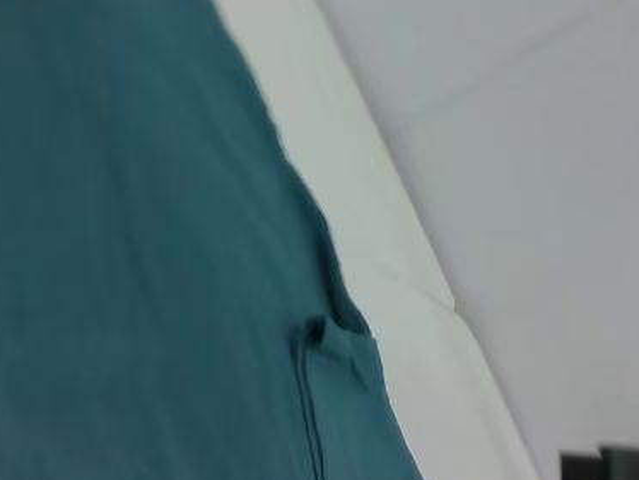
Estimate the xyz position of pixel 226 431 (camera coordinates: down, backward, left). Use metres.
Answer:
(0.079, -0.431, 0.038)

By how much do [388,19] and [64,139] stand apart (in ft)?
2.194

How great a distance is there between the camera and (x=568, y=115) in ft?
3.070

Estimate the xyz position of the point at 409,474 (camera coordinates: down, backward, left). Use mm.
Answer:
(130, -588, -50)

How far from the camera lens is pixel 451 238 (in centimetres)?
96.9

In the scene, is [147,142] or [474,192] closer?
[147,142]

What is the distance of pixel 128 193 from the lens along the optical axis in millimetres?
458

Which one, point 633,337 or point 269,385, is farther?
point 633,337

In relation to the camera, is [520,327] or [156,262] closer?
[156,262]

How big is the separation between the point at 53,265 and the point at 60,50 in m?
0.139

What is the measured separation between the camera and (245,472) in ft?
1.405

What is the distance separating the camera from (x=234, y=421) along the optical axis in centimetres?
44.2

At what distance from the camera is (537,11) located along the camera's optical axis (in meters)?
0.970

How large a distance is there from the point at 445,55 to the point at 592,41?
0.140 m

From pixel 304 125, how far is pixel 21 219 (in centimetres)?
43.6

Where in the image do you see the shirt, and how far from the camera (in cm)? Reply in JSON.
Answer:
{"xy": [0, 221], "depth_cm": 36.0}

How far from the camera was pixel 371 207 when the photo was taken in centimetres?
84.3

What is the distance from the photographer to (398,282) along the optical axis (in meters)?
0.806
